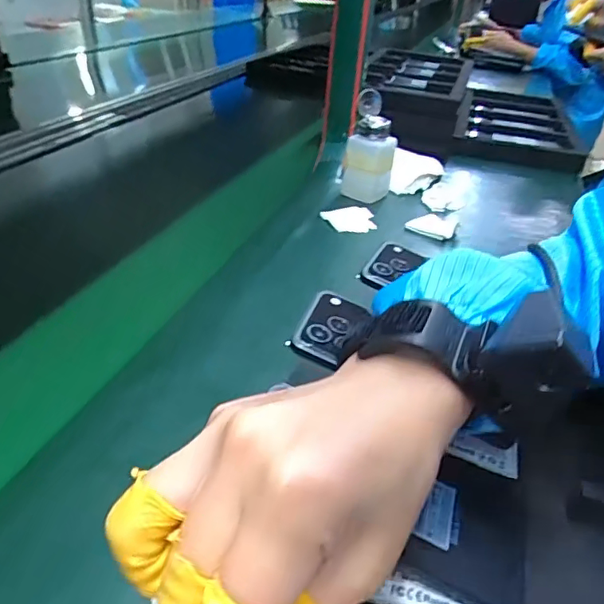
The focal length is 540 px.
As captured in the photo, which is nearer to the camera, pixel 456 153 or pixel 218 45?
pixel 456 153

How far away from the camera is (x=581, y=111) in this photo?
1.579 metres

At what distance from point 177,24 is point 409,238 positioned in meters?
1.966

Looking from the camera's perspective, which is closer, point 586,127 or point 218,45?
point 586,127

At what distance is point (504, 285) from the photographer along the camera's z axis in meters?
0.259

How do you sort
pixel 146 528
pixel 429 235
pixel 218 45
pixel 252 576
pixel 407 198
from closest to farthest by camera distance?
pixel 252 576 < pixel 146 528 < pixel 429 235 < pixel 407 198 < pixel 218 45

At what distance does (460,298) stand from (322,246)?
0.359 m

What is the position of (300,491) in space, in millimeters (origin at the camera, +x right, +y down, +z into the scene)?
(0, 53, 151)

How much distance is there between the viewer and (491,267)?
0.274 meters

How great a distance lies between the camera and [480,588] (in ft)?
0.871

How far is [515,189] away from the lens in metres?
0.809

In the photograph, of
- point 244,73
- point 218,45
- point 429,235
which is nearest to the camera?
point 429,235

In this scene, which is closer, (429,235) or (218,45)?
(429,235)

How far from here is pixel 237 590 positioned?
146mm

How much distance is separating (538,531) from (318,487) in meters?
0.209

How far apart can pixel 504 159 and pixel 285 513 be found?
0.836 meters

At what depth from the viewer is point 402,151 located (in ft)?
2.641

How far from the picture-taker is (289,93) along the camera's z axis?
4.374 ft

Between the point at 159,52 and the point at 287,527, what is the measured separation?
2415mm

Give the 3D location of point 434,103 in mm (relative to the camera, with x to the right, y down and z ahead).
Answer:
(207, -309, 842)

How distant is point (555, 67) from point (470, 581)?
1.649 metres

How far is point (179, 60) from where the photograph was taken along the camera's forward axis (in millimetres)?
2290

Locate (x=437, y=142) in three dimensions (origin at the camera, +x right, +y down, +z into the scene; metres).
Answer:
(0.228, -0.269, 0.910)
